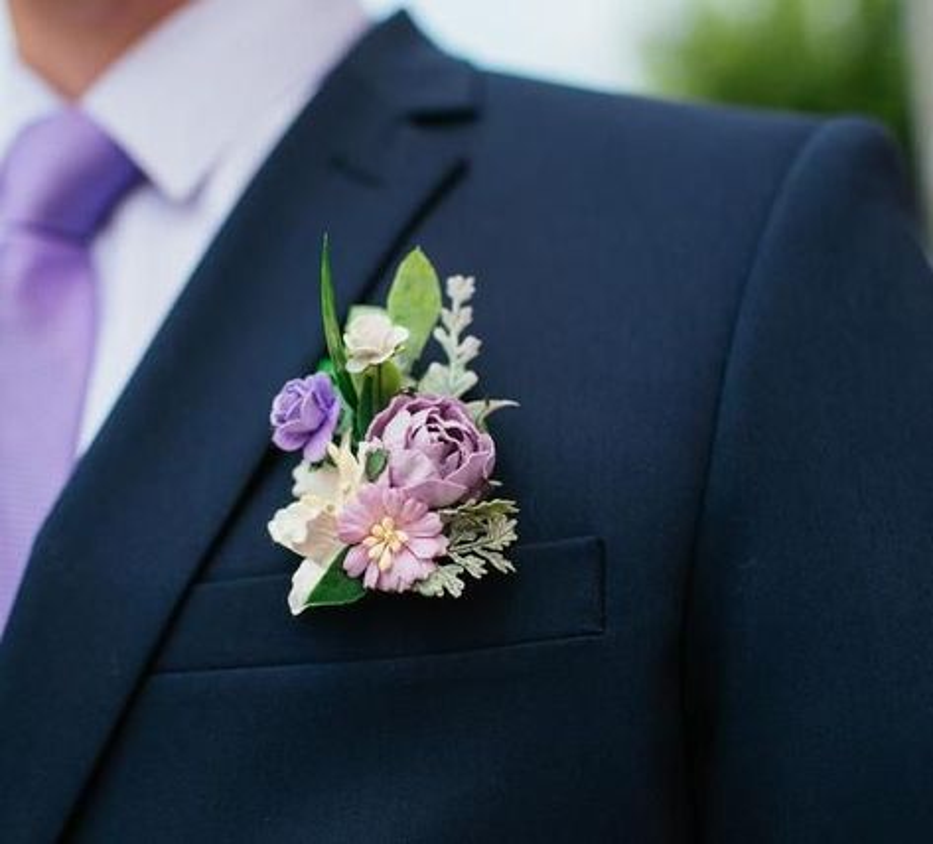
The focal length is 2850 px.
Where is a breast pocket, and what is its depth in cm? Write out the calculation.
Position in the image: (393, 620)
Endpoints: (164, 647), (602, 592)
Apparent span = √((602 − 164)² + (647 − 592)²) = 441 px
Actual span ≈ 10.8 cm
Depth = focal length × actual span / apparent span = 2850 × 10.8 / 441 = 69.8 cm
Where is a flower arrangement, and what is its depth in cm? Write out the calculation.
Position in the image: (391, 450)
Endpoints: (383, 588), (411, 253)
Apparent span = √((411 − 383)² + (588 − 253)²) = 336 px
Actual span ≈ 8.1 cm
Depth = focal length × actual span / apparent span = 2850 × 8.1 / 336 = 68.7 cm
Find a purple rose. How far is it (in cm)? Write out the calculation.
Position in the image: (434, 450)
Endpoints: (381, 413), (486, 488)
Apparent span = √((486 − 381)² + (488 − 413)²) = 129 px
Actual span ≈ 3.1 cm
Depth = focal length × actual span / apparent span = 2850 × 3.1 / 129 = 68.5 cm
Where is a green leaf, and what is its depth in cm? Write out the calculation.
Position in the image: (334, 330)
Endpoints: (324, 237), (352, 407)
Apparent span = √((352 − 324)² + (407 − 237)²) = 172 px
Actual span ≈ 4.2 cm
Depth = focal length × actual span / apparent span = 2850 × 4.2 / 172 = 69.6 cm
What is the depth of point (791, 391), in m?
0.713
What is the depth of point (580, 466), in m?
0.717
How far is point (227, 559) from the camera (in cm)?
71.3
